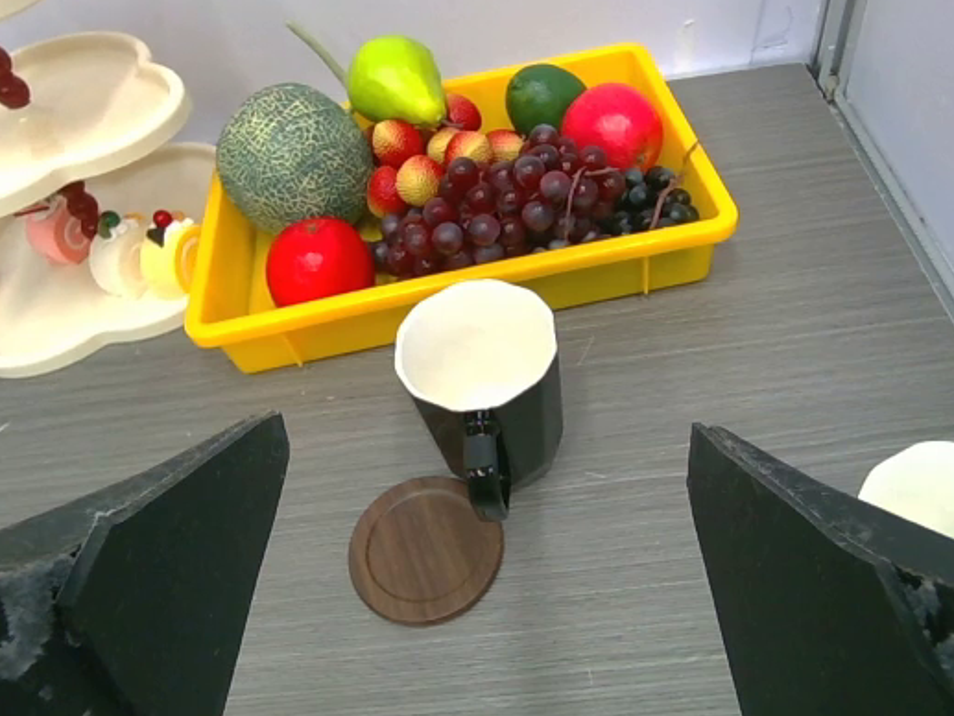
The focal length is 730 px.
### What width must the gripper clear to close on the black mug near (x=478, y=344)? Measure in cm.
Approx. 7.6 centimeters.

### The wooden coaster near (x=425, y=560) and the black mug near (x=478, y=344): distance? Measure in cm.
Approx. 12.8 centimeters.

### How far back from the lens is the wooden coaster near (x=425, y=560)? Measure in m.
Approx. 0.407 meters.

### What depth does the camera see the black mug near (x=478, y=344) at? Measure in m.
Approx. 0.382 meters.

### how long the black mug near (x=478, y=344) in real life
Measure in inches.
Approx. 4.6 inches.

